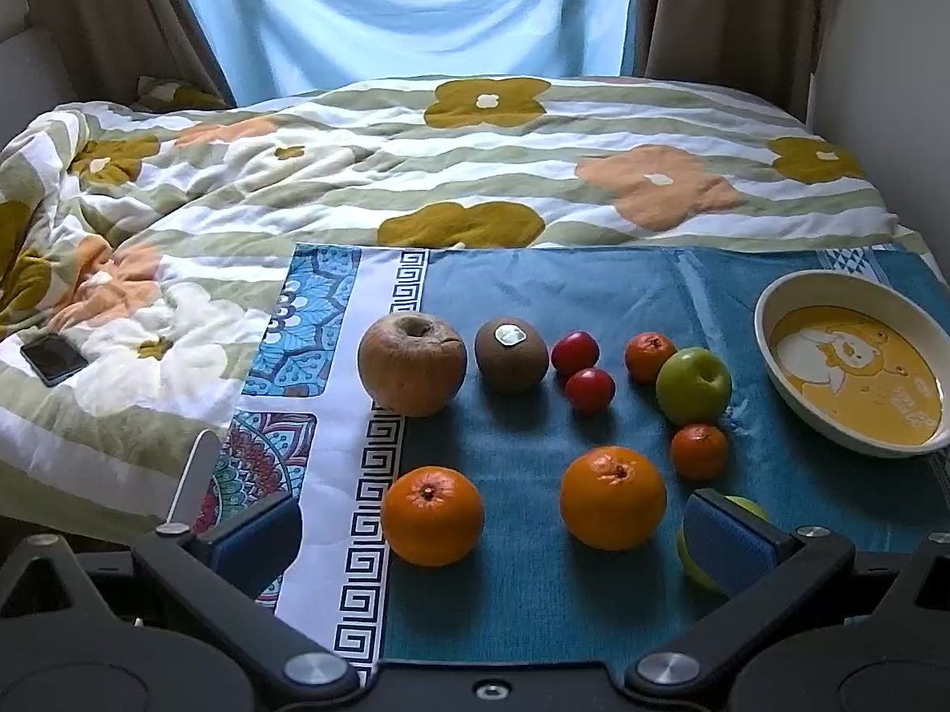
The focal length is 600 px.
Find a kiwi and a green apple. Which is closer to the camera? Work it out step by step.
Kiwi: at (509, 346), depth ≈ 40.4 cm
Green apple: at (692, 389), depth ≈ 36.6 cm
Comparison: 36.6 < 40.4
Closer: green apple
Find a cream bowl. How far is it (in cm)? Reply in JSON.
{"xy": [794, 292], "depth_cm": 46.2}
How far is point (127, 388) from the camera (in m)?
0.671
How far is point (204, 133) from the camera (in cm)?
115.6
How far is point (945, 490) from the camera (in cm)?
33.9
